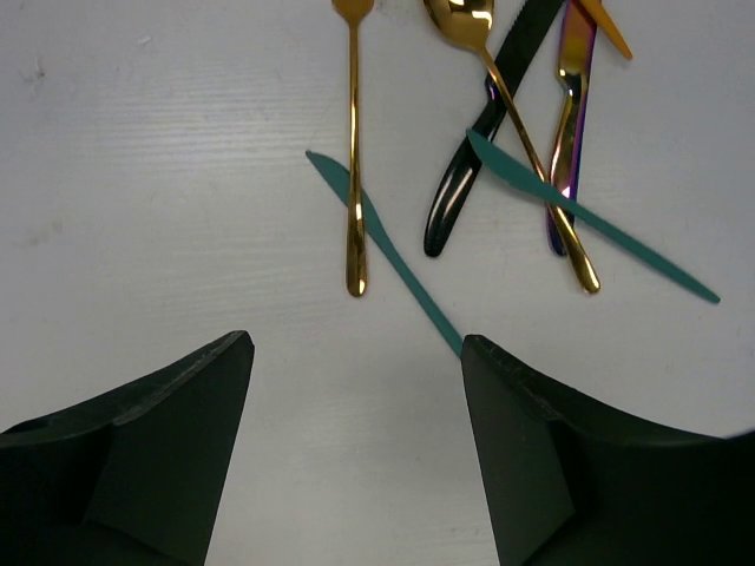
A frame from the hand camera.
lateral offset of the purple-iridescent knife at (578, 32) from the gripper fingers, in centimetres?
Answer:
12 cm right, roughly.
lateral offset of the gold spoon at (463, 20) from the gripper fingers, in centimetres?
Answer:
5 cm right, roughly.
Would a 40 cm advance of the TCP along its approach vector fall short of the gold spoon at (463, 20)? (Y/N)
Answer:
N
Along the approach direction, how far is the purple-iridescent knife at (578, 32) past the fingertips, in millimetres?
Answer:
Around 191 mm to go.
